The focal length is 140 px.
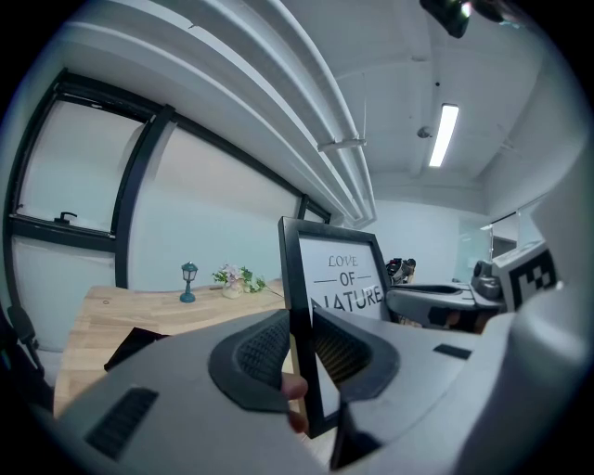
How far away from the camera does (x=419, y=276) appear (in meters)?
2.292

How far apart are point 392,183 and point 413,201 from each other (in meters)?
0.699

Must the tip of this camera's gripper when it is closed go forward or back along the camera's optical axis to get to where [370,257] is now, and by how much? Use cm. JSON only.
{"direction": "forward", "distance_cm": 5.4}

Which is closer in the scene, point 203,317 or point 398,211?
point 203,317

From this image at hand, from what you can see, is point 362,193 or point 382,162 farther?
point 382,162

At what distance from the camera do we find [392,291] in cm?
14.8

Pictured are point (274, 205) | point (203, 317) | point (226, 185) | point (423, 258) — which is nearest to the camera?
point (203, 317)

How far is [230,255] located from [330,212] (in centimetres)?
188.7

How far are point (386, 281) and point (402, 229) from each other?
3.305 m

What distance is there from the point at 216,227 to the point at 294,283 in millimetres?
1157

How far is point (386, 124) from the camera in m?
1.760

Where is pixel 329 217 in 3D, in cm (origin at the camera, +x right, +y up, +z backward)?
(53.2, 39.0, -251.2)

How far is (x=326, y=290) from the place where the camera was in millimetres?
124

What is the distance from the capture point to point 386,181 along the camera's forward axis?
3012 mm

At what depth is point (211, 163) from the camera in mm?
900

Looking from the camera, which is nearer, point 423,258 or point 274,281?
point 274,281

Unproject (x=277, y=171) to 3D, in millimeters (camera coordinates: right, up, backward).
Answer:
(-241, 704, -1349)

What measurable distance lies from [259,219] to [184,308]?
41.89 inches

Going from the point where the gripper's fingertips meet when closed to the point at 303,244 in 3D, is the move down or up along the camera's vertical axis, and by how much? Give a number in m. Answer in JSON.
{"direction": "up", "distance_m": 0.048}

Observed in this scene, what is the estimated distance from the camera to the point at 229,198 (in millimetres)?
1092

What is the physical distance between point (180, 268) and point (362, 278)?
1185 mm

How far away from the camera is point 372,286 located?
5.85 inches

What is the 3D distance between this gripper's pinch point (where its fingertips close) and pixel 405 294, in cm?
11.9

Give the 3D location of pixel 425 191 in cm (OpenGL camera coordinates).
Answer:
(286.4, 108.0, -244.7)

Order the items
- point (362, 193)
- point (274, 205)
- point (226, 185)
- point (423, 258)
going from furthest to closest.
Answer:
point (423, 258) > point (362, 193) > point (274, 205) > point (226, 185)

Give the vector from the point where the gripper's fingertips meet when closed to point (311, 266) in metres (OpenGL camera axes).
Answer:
(0.002, 0.027, -0.017)

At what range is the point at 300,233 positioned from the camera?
13.3 centimetres
